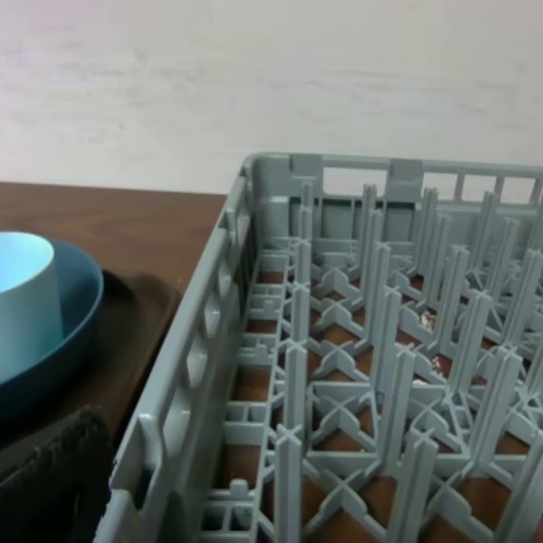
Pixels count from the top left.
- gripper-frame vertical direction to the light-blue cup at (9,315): down
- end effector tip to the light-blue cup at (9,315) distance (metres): 0.257
